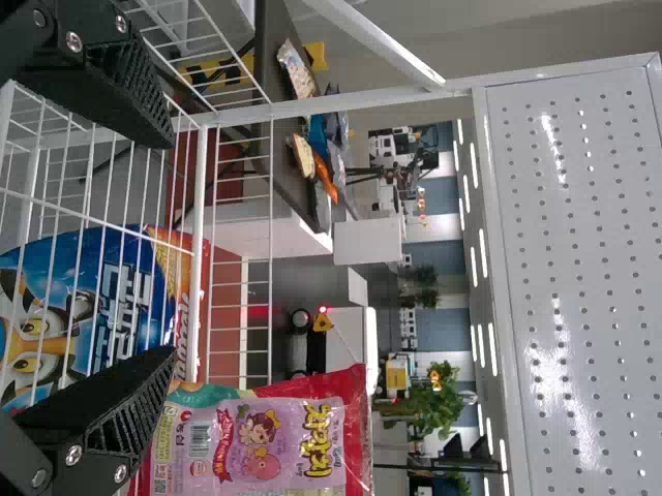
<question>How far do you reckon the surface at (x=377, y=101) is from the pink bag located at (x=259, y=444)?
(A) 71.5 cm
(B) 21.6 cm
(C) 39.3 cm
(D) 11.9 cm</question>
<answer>C</answer>
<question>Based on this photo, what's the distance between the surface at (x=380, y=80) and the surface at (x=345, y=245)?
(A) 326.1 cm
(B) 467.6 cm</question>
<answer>A</answer>
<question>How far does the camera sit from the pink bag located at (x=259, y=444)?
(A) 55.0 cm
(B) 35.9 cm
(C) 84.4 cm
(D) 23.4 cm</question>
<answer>B</answer>
